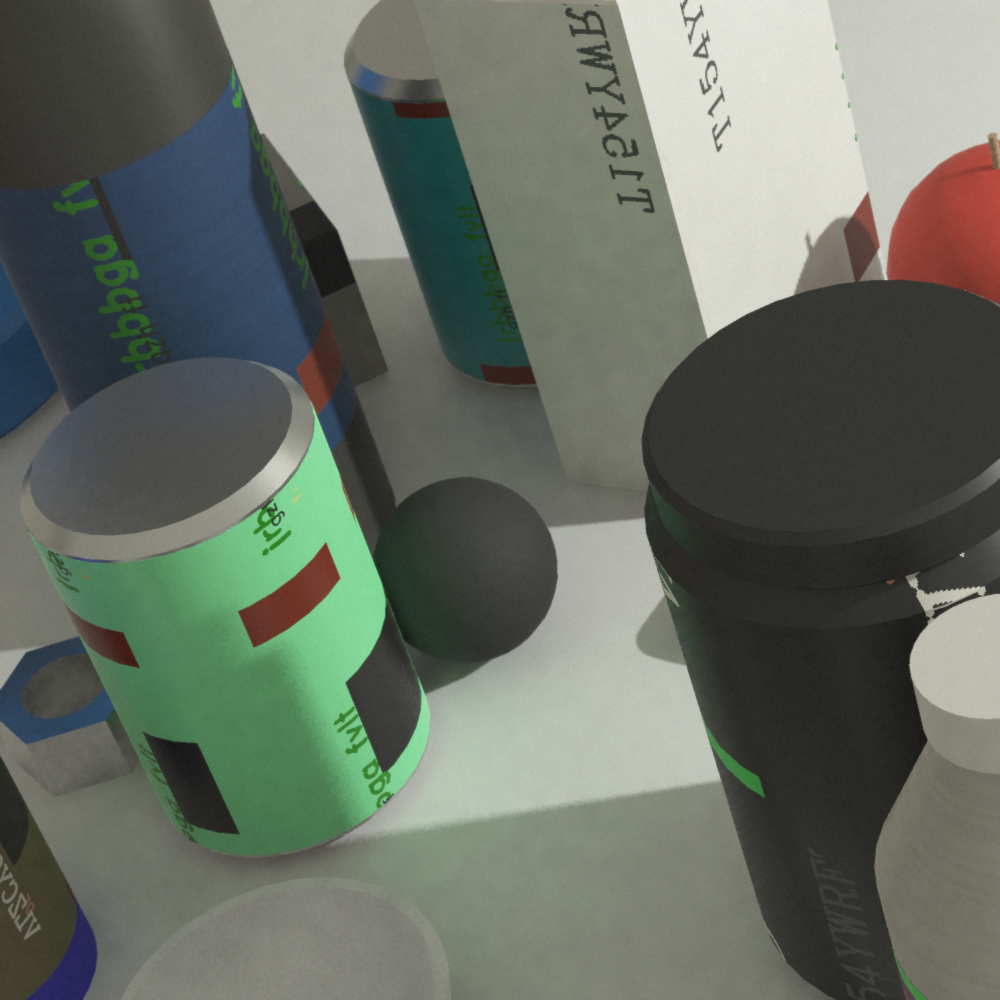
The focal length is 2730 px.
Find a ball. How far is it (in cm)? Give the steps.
Location: (466, 569)
Endpoints: (436, 482), (503, 654)
Apparent size = √((503 − 436)² + (654 − 482)²) = 185 px
Physical size ≈ 4.8 cm
Distance = focal length × physical size / apparent size = 2730 × 4.8 / 185 = 70.8 cm
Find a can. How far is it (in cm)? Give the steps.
Location: (229, 604)
Endpoints: (126, 378), (347, 832)
Apparent size = √((347 − 126)² + (832 − 378)²) = 505 px
Physical size ≈ 12.6 cm
Distance = focal length × physical size / apparent size = 2730 × 12.6 / 505 = 68.1 cm
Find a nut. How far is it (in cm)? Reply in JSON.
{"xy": [63, 720], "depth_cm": 72.5}
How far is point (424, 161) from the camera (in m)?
0.768
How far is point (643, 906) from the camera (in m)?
0.648
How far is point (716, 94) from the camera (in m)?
0.702
